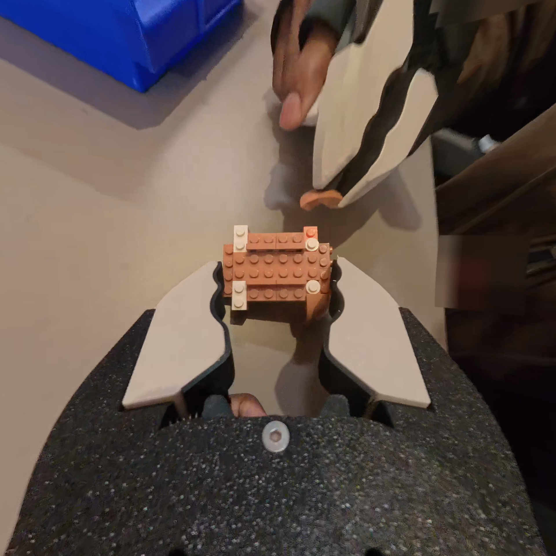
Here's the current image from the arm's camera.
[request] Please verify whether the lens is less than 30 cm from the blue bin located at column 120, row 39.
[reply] yes
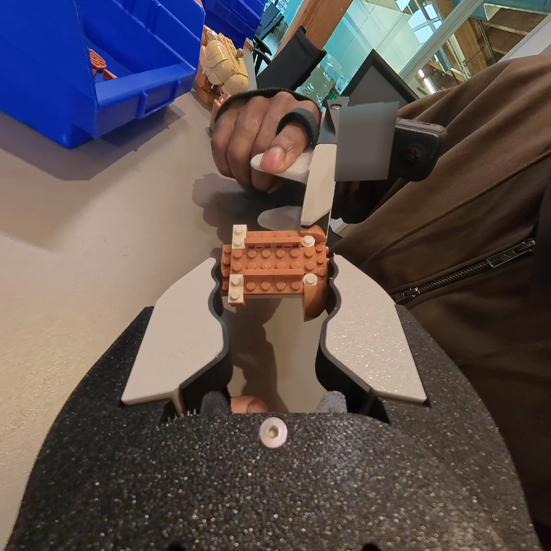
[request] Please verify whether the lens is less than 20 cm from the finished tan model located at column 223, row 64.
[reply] no
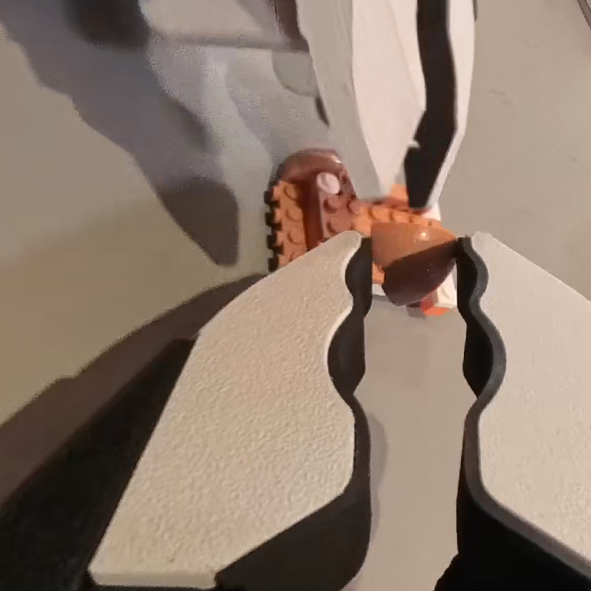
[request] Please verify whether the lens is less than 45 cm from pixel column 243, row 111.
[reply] yes
